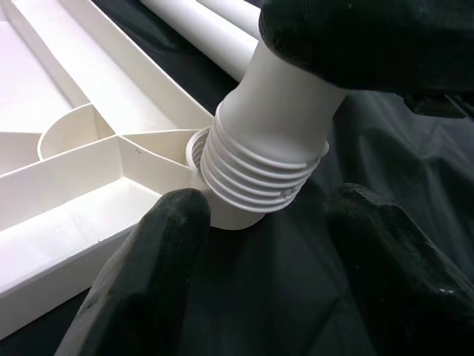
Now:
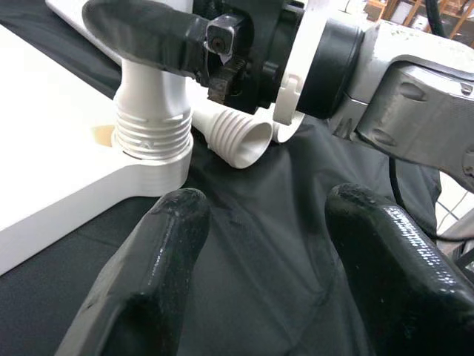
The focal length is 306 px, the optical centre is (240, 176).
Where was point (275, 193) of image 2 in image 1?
hidden
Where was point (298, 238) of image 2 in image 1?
hidden
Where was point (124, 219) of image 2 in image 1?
hidden
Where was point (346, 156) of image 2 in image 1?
[393, 115]
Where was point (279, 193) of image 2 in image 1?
hidden
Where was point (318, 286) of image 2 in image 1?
hidden
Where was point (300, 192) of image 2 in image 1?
[346, 148]
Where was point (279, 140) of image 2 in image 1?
hidden
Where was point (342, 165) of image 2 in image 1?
[390, 123]
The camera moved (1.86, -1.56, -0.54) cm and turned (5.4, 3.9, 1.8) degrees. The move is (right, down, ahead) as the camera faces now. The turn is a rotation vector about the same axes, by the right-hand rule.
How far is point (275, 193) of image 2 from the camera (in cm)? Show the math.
Match in image 1: hidden, so can't triangulate
Estimated depth ≈ 26.9 cm
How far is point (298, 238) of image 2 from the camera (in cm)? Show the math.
Match in image 1: hidden, so can't triangulate
Estimated depth ≈ 23.7 cm
